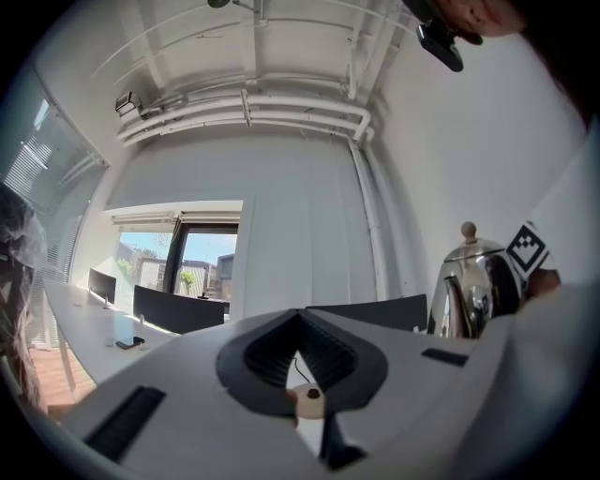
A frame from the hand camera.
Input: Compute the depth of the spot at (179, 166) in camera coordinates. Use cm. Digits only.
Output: 119.7
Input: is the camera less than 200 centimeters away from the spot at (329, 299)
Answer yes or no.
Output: yes
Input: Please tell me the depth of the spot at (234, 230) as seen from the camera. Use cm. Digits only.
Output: 131.0
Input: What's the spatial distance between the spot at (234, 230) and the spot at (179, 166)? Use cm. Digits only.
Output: 102.4
